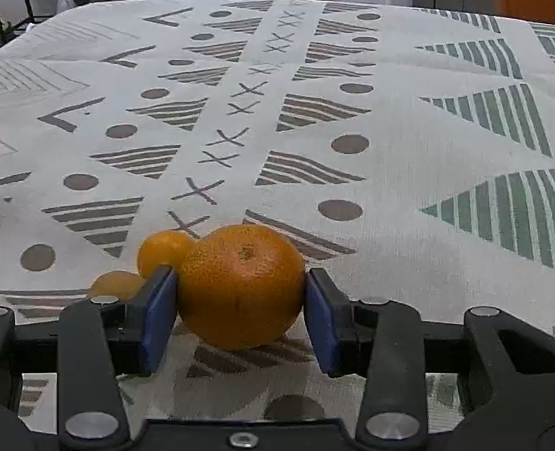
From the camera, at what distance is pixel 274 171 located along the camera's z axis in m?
0.242

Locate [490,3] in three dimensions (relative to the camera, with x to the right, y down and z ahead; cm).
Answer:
(69.2, -67.9, 142.2)

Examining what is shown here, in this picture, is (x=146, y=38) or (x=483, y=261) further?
(x=146, y=38)

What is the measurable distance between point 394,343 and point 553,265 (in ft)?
0.462

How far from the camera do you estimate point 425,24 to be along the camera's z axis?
0.375m

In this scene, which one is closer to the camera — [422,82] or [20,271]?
[20,271]

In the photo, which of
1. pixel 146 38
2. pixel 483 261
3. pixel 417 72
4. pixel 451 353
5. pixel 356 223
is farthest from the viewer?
pixel 146 38

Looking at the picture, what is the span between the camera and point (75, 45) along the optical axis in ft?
1.281

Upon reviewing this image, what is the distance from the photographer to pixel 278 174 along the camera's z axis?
0.791ft

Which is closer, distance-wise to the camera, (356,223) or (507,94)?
(356,223)

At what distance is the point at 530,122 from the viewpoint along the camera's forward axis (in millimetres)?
261

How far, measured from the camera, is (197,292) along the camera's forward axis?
0.451 feet

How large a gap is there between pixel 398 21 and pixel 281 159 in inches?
8.06

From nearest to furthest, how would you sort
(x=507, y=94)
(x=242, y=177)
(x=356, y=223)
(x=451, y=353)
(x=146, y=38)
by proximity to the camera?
(x=451, y=353) < (x=356, y=223) < (x=242, y=177) < (x=507, y=94) < (x=146, y=38)

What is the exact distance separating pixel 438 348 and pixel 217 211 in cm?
14.5

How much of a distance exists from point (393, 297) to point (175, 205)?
0.338 ft

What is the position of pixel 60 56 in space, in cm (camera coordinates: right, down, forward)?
(-18.0, -13.7, 38.0)

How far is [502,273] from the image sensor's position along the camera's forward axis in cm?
19.1

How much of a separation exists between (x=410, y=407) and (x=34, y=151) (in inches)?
10.39

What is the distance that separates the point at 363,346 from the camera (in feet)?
0.318

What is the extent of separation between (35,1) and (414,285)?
2.250m

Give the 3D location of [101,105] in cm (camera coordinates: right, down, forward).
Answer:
(-11.1, -7.4, 30.4)

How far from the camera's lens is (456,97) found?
284 mm
